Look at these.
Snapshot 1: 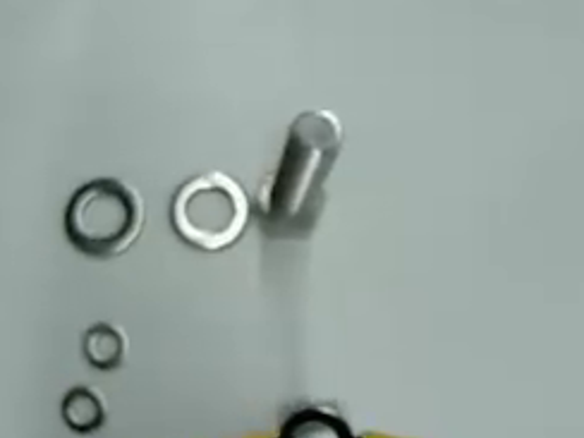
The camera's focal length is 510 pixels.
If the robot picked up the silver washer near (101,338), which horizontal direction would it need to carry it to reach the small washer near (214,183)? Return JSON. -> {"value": "right"}
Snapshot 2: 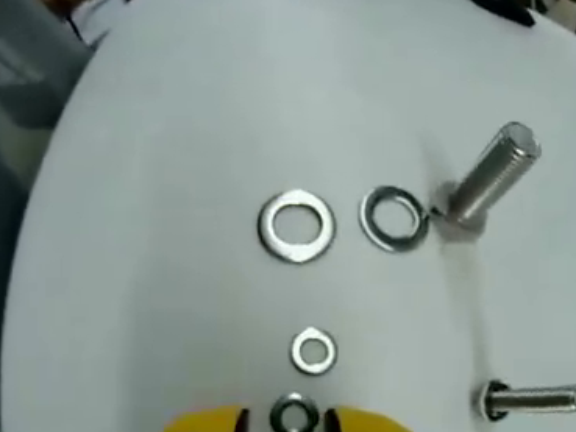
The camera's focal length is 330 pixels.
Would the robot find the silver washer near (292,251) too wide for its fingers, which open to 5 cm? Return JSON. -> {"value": false}
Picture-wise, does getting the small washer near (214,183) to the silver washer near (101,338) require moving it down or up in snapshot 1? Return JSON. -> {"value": "down"}
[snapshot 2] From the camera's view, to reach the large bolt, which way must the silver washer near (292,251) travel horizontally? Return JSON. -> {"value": "right"}
